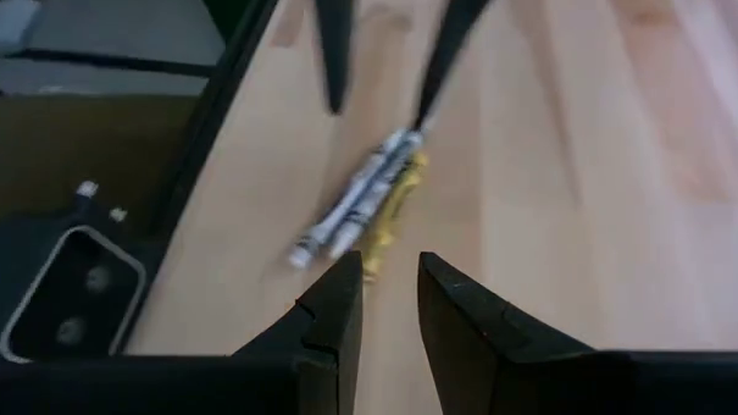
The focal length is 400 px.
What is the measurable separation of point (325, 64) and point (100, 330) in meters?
0.120

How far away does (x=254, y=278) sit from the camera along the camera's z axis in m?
0.167

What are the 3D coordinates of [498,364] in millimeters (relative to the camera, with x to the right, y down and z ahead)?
(20, 24, 62)

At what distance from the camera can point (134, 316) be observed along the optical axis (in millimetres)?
153

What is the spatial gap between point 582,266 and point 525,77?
12.2 centimetres

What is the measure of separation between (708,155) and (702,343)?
0.341 ft

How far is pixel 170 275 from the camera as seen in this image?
0.167 meters

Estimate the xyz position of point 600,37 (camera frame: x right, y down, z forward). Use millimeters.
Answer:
(150, -111, 258)

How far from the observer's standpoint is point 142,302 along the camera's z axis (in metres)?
0.157

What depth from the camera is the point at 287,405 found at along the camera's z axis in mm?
34

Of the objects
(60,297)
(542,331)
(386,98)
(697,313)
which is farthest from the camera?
(386,98)

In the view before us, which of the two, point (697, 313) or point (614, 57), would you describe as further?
point (614, 57)

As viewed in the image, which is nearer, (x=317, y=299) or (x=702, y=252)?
(x=317, y=299)

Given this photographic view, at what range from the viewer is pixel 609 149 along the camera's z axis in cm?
20.6

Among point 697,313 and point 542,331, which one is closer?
point 542,331

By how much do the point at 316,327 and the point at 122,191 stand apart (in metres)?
0.171

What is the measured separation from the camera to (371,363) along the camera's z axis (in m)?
0.149

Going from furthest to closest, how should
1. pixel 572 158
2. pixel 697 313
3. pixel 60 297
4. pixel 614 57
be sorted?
1. pixel 614 57
2. pixel 572 158
3. pixel 697 313
4. pixel 60 297

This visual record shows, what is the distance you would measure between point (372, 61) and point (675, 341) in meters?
0.204

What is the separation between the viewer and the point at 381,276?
16.8 centimetres

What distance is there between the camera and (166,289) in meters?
0.163

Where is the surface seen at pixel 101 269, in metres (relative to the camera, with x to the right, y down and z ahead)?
(-0.093, 0.021, 0.134)

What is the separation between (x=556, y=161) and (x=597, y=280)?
0.209 ft
